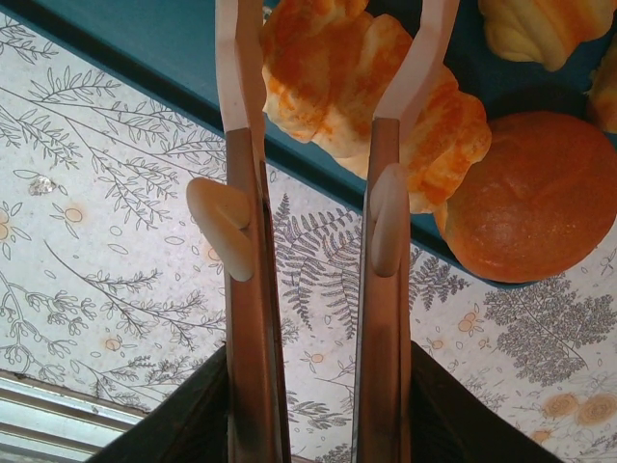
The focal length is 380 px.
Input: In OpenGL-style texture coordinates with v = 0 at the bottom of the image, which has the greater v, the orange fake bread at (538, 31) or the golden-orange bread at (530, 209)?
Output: the orange fake bread
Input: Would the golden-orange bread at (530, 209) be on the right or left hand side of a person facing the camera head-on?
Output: left
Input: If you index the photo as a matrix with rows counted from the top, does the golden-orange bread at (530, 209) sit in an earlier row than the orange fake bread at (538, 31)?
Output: no
